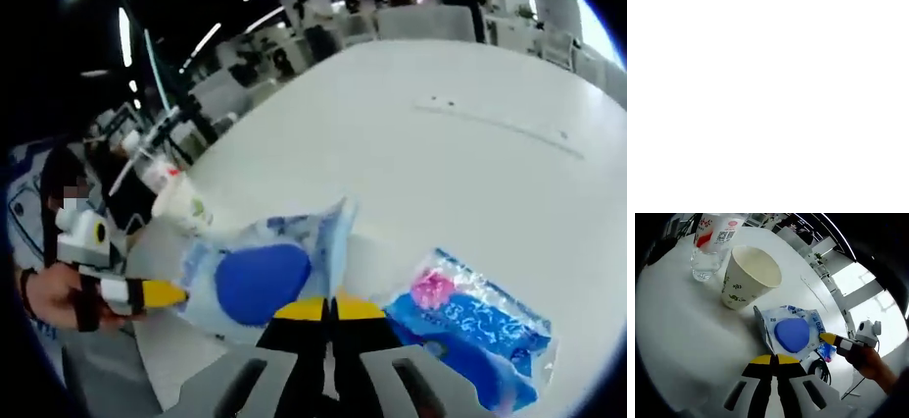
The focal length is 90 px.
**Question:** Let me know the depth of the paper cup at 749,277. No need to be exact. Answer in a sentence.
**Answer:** The paper cup at 749,277 has a depth from the camera of 3 in.

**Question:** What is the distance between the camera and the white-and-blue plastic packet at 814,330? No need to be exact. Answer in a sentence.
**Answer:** The distance between the lens and the white-and-blue plastic packet at 814,330 is 9 in.

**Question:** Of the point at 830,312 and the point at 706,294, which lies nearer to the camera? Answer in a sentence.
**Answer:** Of the point at 830,312 and the point at 706,294, the camera is closer to the point at 706,294.

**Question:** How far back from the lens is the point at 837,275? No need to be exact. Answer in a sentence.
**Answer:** From the lens, the point at 837,275 is about 128 in away.

